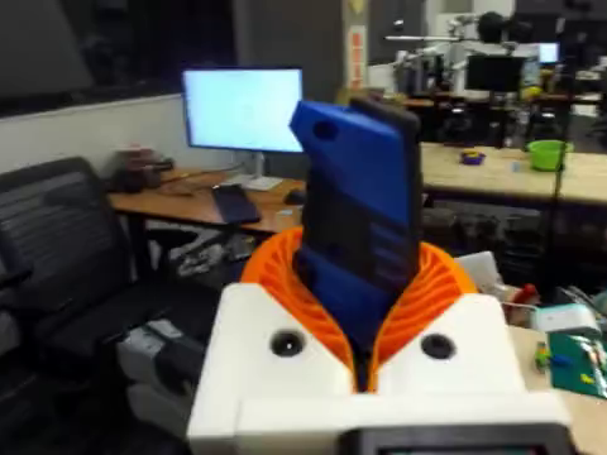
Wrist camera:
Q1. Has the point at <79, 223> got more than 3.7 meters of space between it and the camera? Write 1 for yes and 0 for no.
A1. 0

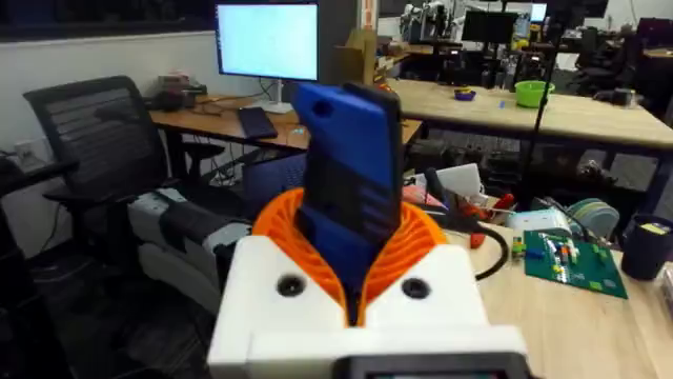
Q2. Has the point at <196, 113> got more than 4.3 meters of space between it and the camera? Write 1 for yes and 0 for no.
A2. 0

